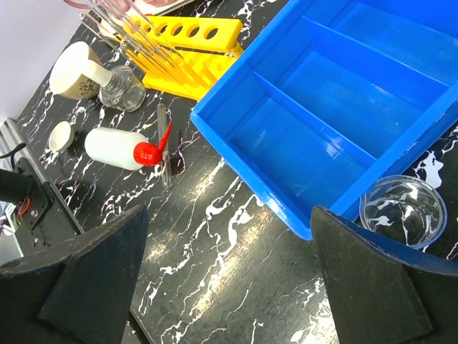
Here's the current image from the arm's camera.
How is the bottle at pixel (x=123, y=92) positioned relative to the gripper's fingertips? Answer with x, y, z in millimetres, where the camera axes are x right, y down, z forward.
Answer: (-180, -157, 319)
Quick one: the test tube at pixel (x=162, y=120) relative to the gripper fingertips, in millimetres, axes x right, y down, z forward?
Answer: (-110, -109, 306)
